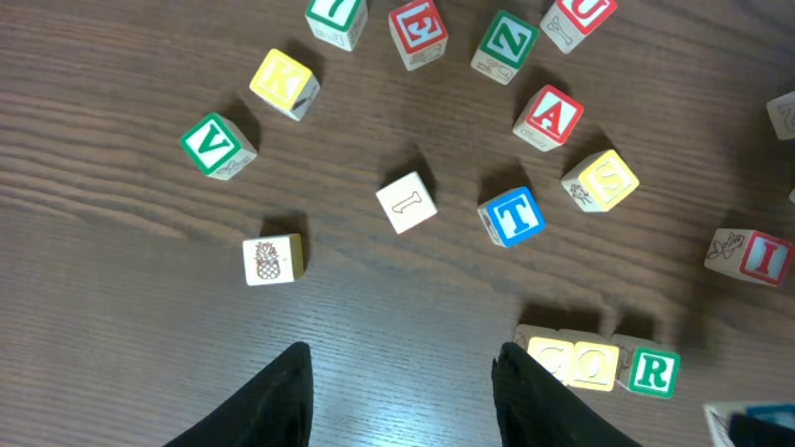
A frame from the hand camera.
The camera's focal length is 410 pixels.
Sorting the blue-lettered cube located at [512, 217] and the yellow-faced cube located at [286, 85] by pixel x in ascending order, which comes first, the blue-lettered cube located at [512, 217] or the yellow-faced cube located at [286, 85]?
A) the blue-lettered cube
B) the yellow-faced cube
Answer: B
Would shifting the yellow-faced cube located at [286, 85] a little to the left in the picture bring it closer to the red-lettered cube located at [548, 119] there?
A) yes
B) no
Answer: B
